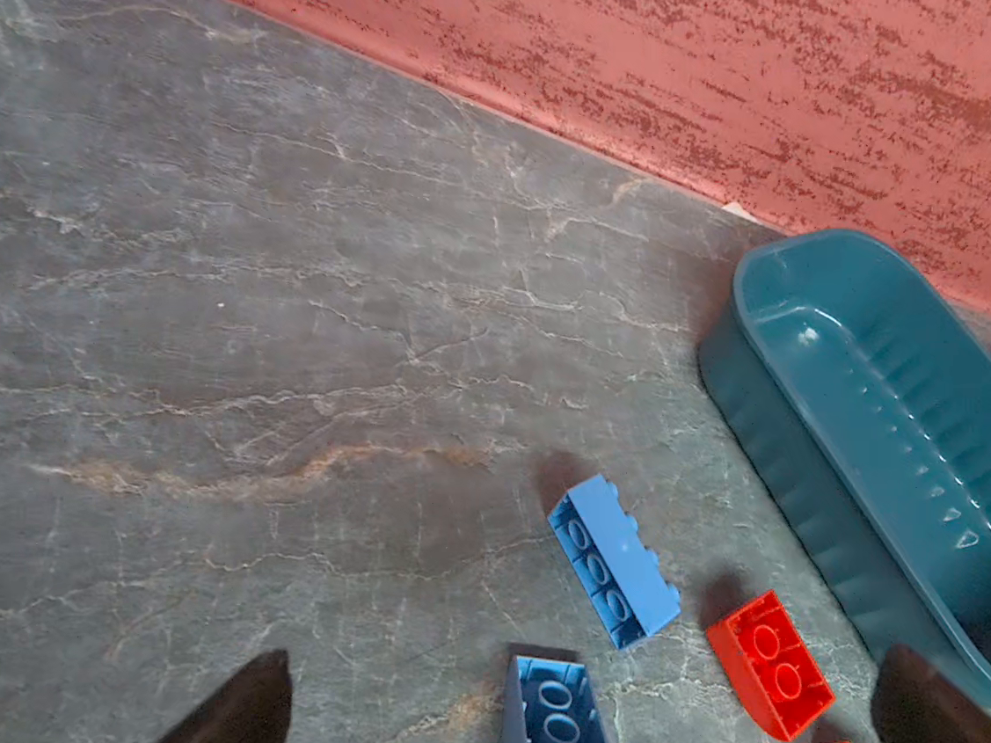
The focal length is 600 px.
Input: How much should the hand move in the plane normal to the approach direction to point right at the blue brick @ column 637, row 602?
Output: right 2.5 cm, down 10.9 cm
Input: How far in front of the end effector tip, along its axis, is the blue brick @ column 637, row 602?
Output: 11.1 cm
